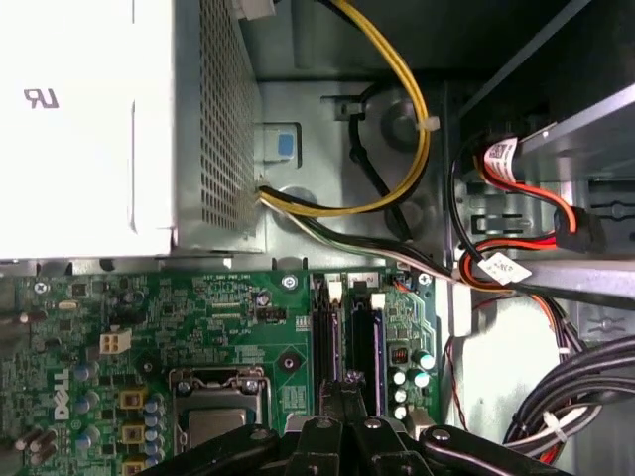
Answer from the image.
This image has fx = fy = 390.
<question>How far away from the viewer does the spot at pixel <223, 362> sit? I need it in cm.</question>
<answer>21.1</answer>
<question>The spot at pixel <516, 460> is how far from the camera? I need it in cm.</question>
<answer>8.6</answer>
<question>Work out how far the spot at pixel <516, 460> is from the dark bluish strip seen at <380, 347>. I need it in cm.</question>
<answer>10.5</answer>
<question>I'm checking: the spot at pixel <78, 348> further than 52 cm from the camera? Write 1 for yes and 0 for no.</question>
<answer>0</answer>
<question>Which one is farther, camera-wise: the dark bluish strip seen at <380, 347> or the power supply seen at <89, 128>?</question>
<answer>dark bluish strip</answer>
